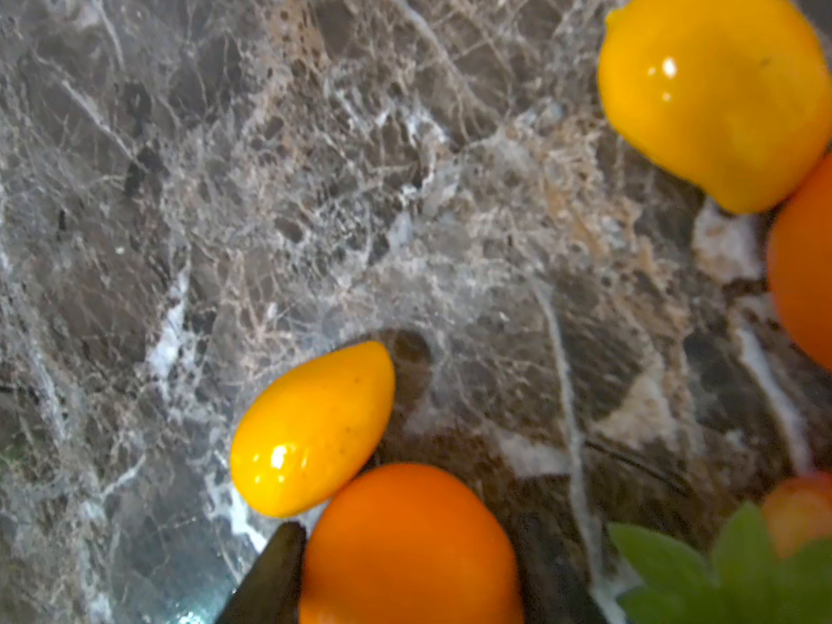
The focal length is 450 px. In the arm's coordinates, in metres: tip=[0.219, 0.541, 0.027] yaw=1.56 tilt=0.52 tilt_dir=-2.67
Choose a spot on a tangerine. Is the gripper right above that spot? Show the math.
Tangerine: at (408, 590)
Where the gripper would land: (405, 542)
Offset right in the picture ≈ 0.006 m
Offset up in the picture ≈ 0.005 m (measured parallel to the ground, though from here the point appears below the landing spot)
Picture right, in the arm's axes = (cos(yaw), sin(yaw)) = (cos(1.56), sin(1.56)) = (0.011, 1.000)
Picture up, in the arm's axes = (-sin(yaw), cos(yaw)) = (-1.000, 0.011)
Move = offset right × picture right + offset up × picture up = 0.006 × (0.011, 1.000) + 0.005 × (-1.000, 0.011) = (-0.005, 0.006) m
Target = tip + move = (0.219, 0.541) + (-0.005, 0.006) = (0.214, 0.547) m
Length of the move = √((-0.005)² + 0.006²) = 0.008 m
Lined up (within 0.02 m)? 0.008 < 0.02, so yes
